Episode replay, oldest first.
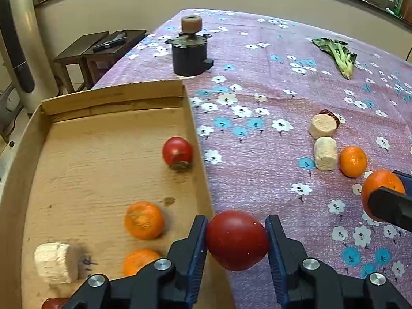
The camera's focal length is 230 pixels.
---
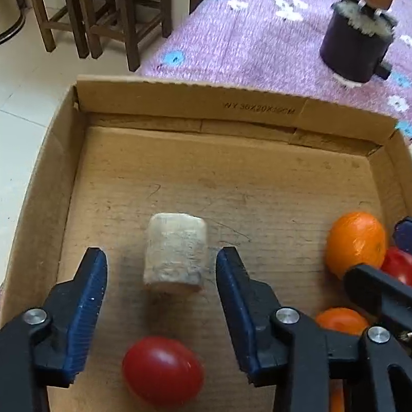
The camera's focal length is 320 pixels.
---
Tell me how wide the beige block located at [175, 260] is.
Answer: 1.0 in
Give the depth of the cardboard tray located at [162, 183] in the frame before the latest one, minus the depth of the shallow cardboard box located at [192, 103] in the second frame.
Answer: 1.7 in
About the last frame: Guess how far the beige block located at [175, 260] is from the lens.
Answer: 4.8 in
